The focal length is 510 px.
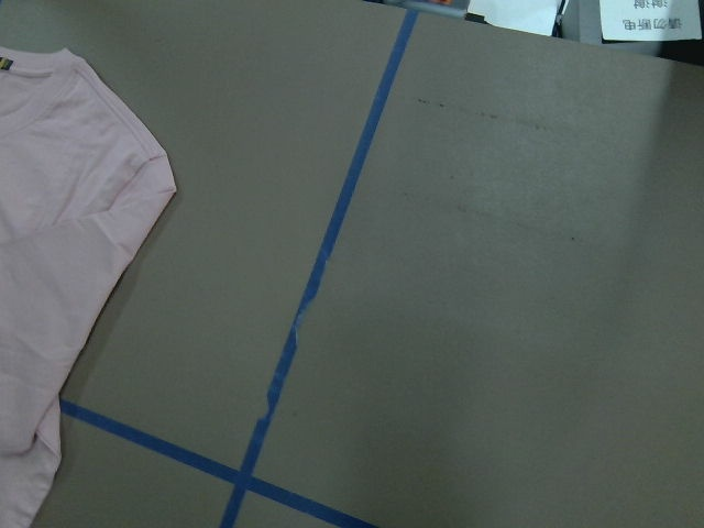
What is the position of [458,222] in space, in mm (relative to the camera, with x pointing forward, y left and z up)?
(390, -80, 30)

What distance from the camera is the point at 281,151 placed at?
0.42 metres

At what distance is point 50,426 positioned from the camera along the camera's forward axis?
15.78 inches

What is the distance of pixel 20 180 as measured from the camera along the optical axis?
454 millimetres

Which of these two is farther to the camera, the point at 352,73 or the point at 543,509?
the point at 352,73

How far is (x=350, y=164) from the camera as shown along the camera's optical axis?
1.352 feet

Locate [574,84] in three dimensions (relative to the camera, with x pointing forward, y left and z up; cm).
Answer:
(39.9, -17.4, 14.0)

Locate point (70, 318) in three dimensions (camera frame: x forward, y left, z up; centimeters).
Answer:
(41.4, 23.0, -4.6)

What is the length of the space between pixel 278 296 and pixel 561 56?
29.4cm

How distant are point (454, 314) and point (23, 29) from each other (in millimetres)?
486

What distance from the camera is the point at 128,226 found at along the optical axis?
16.83 inches

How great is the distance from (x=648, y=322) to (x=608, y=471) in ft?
0.35

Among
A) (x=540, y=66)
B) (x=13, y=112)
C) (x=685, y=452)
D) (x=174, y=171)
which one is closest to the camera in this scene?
(x=685, y=452)

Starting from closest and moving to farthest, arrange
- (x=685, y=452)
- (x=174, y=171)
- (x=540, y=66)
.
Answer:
(x=685, y=452), (x=540, y=66), (x=174, y=171)

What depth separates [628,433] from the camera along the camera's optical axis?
344mm

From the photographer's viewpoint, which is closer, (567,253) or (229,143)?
(567,253)

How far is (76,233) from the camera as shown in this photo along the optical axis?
43.4 cm

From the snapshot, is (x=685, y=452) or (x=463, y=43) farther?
(x=463, y=43)

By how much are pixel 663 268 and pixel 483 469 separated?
0.627ft

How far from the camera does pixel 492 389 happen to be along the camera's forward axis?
1.188 ft

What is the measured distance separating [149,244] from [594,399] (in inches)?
14.24

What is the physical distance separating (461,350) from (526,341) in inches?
1.83

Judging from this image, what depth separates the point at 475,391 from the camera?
0.36 m
